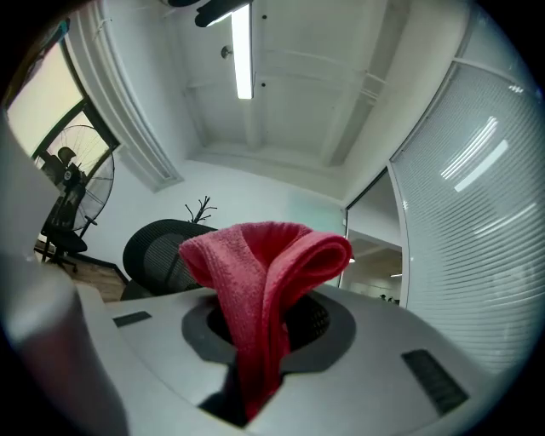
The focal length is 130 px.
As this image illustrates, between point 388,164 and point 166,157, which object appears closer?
point 388,164

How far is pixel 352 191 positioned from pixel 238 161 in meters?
2.019

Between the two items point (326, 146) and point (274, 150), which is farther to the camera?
point (274, 150)

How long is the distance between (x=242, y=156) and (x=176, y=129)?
1383mm

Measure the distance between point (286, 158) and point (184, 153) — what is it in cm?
209.2

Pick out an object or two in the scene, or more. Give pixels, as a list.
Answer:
- cloth [263,265]

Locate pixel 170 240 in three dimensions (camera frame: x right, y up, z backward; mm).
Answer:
(-188, -47, -198)

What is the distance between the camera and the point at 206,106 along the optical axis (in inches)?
74.54

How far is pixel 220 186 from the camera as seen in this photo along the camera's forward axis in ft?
6.334

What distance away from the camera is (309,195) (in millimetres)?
1891

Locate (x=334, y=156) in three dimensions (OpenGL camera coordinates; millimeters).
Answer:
(1200, 1151, -2257)

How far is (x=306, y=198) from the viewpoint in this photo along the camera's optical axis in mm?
1859

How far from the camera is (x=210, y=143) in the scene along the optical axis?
262.2 centimetres

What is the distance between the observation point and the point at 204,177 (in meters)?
2.018

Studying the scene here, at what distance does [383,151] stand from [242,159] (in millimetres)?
2225

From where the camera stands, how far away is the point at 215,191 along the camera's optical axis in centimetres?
189.1

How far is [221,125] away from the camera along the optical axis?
2.249 metres

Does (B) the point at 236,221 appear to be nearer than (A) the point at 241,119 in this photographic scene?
Yes
